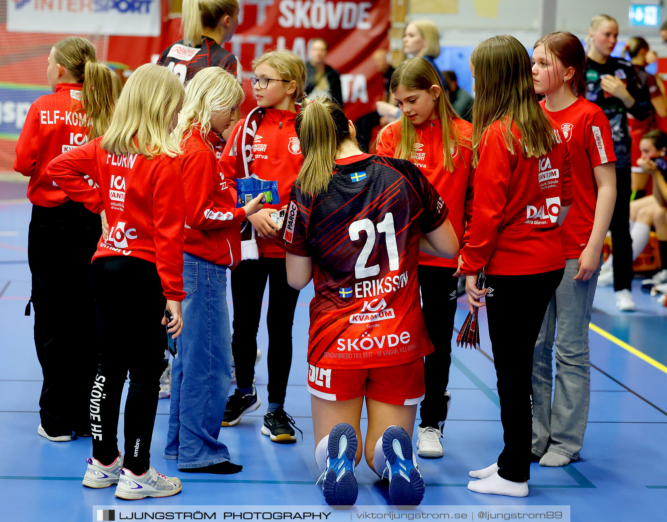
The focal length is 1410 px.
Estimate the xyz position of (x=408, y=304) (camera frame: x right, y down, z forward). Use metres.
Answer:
(0.29, 0.17, 5.51)

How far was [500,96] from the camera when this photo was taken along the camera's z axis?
218 inches

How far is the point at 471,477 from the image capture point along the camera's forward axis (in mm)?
6154

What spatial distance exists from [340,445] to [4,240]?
11638mm

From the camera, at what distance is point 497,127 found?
17.8 ft

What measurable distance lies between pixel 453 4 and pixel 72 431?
16.3m

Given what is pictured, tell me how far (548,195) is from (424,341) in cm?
76

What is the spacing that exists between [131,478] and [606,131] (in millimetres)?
2533

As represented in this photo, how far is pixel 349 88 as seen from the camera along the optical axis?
22420 mm

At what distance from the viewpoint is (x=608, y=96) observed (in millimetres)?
11588

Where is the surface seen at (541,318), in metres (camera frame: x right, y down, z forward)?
(0.84, 0.23, 5.68)

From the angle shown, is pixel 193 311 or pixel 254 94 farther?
pixel 254 94

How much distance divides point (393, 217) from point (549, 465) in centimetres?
171

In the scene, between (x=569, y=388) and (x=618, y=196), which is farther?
(x=618, y=196)

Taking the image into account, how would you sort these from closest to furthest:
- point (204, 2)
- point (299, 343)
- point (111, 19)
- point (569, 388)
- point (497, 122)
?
point (497, 122)
point (569, 388)
point (204, 2)
point (299, 343)
point (111, 19)

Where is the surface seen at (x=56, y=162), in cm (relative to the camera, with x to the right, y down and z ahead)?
(-109, -39, 555)

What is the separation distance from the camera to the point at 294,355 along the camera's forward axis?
9.60m

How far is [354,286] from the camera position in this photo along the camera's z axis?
17.9 feet

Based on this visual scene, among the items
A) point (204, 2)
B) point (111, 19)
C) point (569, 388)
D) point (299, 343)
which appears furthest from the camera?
point (111, 19)

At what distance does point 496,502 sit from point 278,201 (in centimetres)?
175

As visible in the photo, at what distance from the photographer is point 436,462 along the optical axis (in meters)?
6.50

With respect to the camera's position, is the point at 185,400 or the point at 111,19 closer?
the point at 185,400

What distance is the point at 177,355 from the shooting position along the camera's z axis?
233 inches
